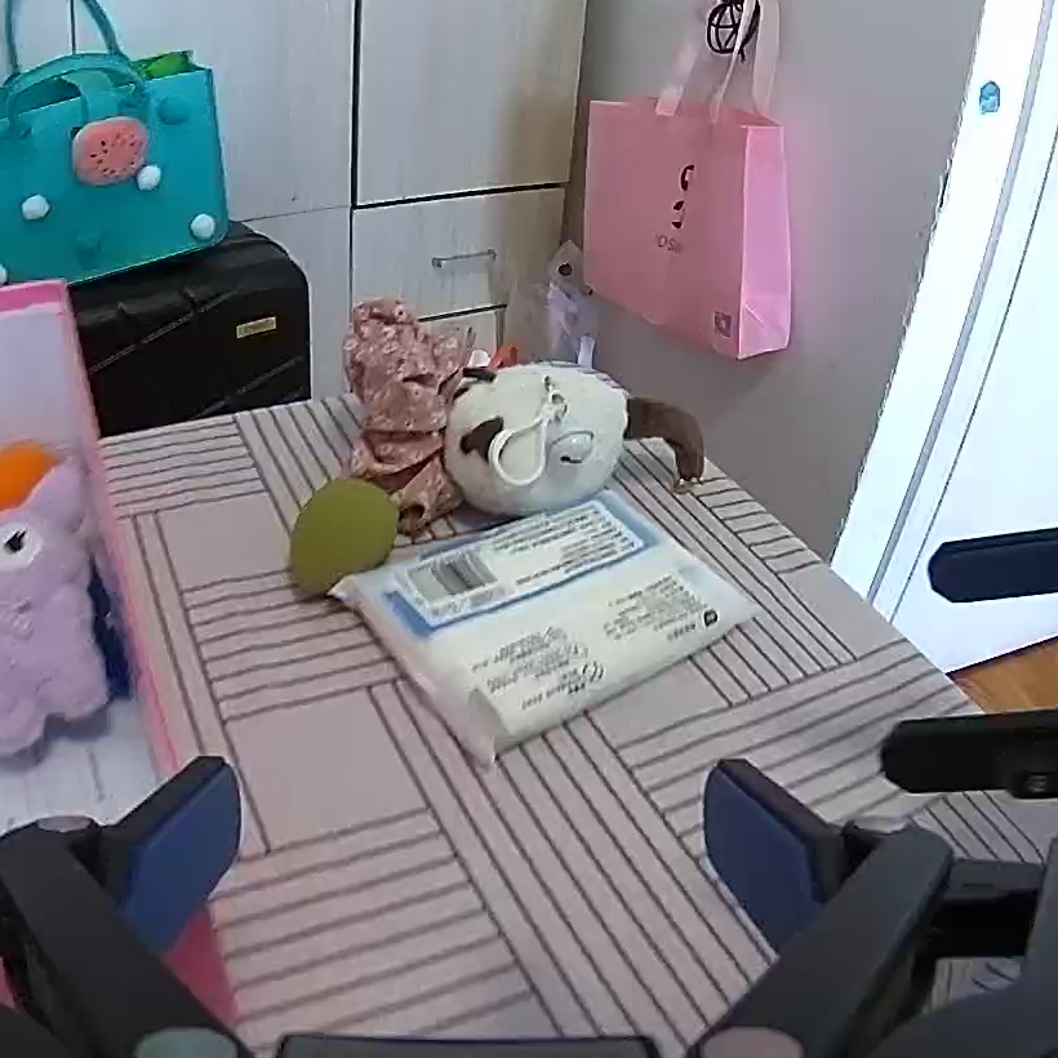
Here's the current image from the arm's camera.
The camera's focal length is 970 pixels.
Would shoving the green ball rightward bring it closer to the middle of the picture? yes
Going by the picture, should the green ball be shifted left or right to make it more off-centre? left
